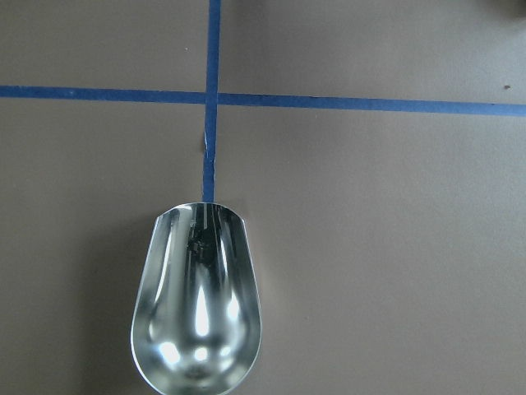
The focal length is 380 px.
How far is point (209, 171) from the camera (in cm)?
32.6
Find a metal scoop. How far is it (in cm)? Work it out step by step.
Pixel: (196, 325)
Opposite edges: (137, 298), (257, 298)
Size in the image = 257 - 137 = 120 px
Physical size ≈ 9.3 cm
Depth = focal length * physical size / size in the image = 380 * 9.3 / 120 = 29.5 cm
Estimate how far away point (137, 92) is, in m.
0.324
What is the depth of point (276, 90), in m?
0.328
